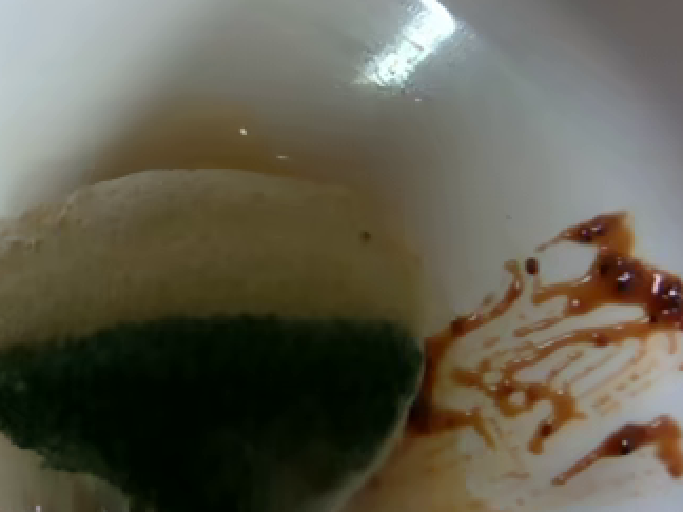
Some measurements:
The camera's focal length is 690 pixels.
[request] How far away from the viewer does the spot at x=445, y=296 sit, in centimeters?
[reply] 9.3cm
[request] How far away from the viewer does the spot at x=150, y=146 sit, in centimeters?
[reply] 8.8cm
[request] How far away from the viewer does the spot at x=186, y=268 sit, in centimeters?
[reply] 7.8cm
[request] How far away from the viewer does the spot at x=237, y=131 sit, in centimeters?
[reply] 8.9cm
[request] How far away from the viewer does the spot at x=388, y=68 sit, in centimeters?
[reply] 8.9cm
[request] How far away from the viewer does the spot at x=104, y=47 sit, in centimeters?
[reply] 8.5cm
